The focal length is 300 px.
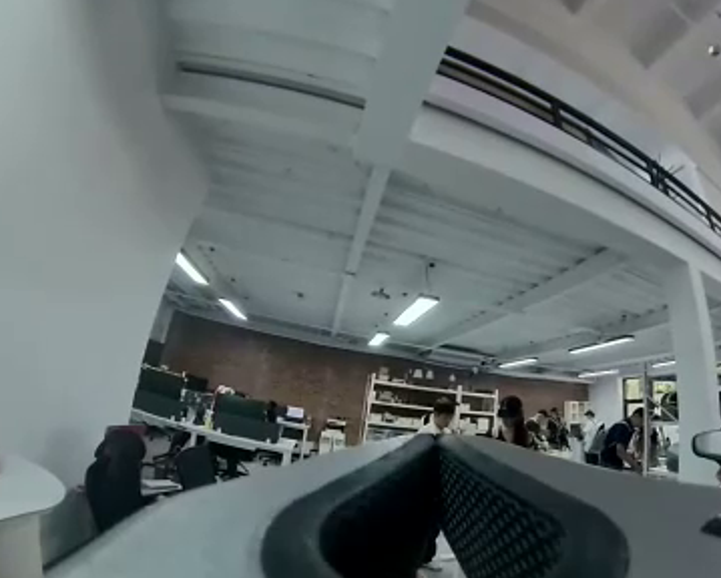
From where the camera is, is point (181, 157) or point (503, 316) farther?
point (503, 316)

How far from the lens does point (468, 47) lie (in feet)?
7.342

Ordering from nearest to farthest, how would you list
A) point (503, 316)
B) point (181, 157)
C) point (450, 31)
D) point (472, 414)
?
point (450, 31) < point (181, 157) < point (503, 316) < point (472, 414)

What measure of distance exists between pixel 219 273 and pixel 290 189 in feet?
9.404

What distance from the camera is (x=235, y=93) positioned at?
4.756 feet

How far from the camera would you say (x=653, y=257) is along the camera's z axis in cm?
158.2

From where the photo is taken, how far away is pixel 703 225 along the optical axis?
1.552 metres

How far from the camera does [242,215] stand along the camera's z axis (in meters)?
2.878

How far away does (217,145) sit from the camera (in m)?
2.039

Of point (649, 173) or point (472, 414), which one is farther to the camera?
point (472, 414)

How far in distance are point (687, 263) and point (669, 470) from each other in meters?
1.734

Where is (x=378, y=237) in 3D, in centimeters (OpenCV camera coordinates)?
(15.6, -46.9, 275.1)

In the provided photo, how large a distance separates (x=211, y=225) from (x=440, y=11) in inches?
119.92

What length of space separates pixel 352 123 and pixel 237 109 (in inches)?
23.45

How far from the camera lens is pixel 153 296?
1.956m

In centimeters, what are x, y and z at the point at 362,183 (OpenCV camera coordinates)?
(-0.2, -74.4, 209.3)

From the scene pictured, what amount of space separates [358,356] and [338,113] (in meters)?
5.286

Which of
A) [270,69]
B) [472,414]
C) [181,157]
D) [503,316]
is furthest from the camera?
[472,414]

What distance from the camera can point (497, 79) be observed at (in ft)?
6.767

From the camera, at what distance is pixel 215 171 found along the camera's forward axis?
231.5 cm

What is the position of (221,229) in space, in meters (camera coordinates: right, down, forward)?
(-1.514, -0.629, 3.248)

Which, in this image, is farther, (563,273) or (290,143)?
(563,273)

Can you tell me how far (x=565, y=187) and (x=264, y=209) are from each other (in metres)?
2.412
